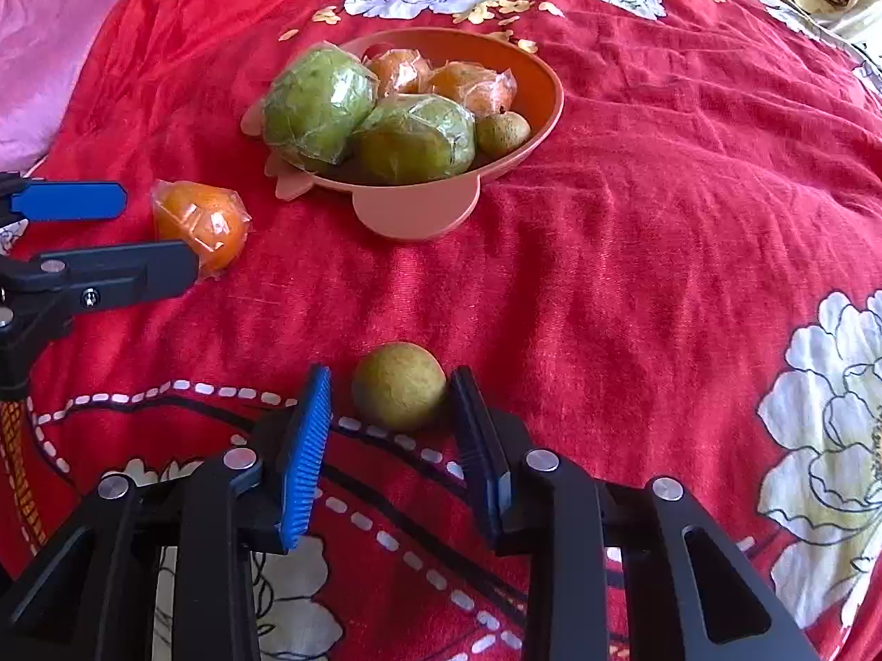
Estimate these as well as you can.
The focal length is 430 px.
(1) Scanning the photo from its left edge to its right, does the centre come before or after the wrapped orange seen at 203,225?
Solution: After
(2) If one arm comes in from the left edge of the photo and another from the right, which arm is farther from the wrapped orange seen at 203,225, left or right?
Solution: Right
